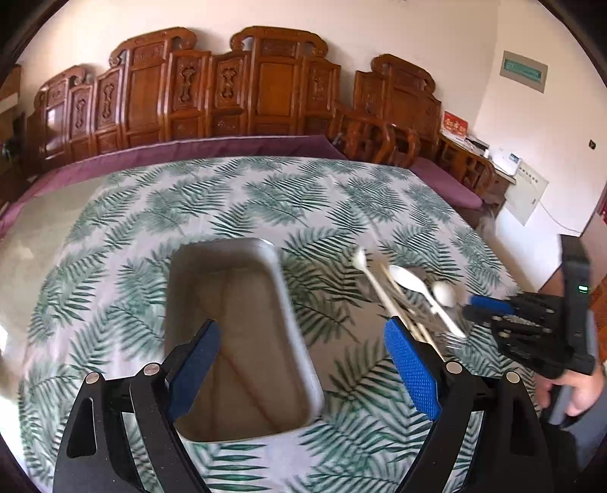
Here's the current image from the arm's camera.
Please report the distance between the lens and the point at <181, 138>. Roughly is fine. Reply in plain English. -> Looks like 38in.
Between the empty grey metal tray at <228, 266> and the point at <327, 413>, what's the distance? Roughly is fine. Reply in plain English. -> Roughly 8in.
